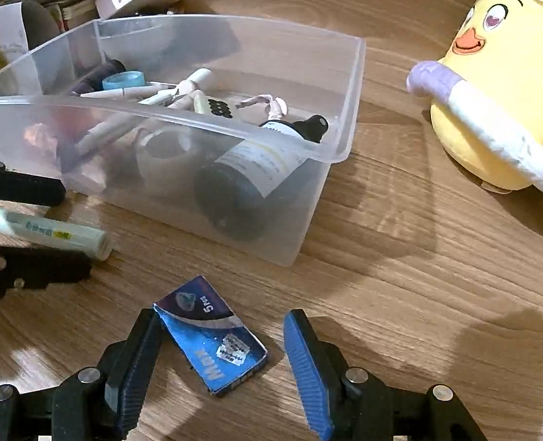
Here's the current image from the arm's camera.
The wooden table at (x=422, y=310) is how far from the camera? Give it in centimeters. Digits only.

13.7

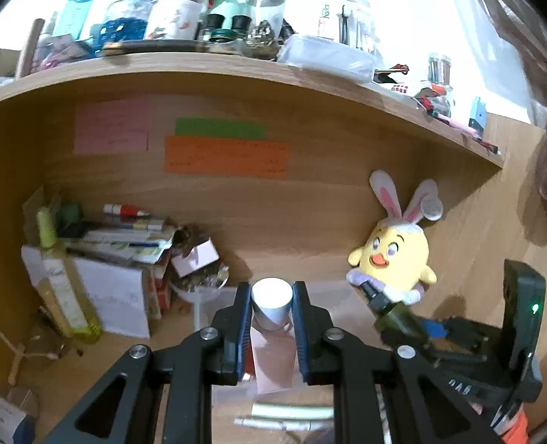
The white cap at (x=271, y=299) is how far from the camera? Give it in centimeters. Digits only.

10.6

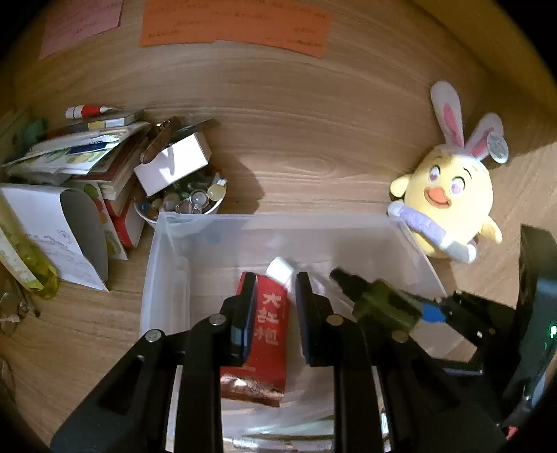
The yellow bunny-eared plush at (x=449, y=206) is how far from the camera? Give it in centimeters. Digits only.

22.5

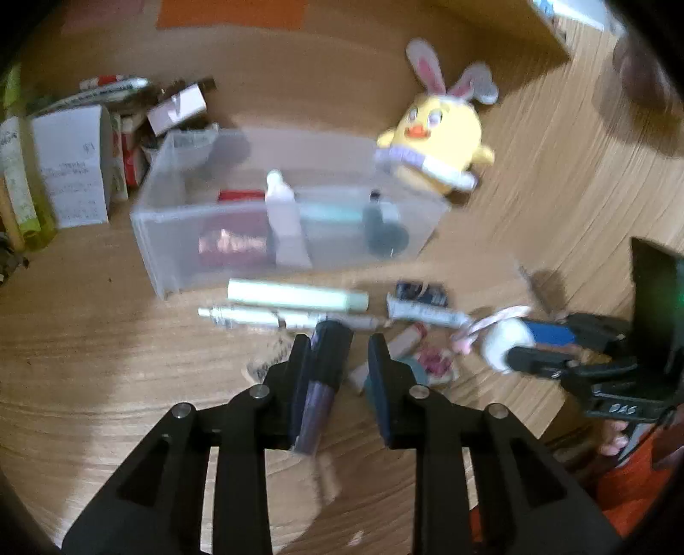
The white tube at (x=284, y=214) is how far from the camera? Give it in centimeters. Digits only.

16.6

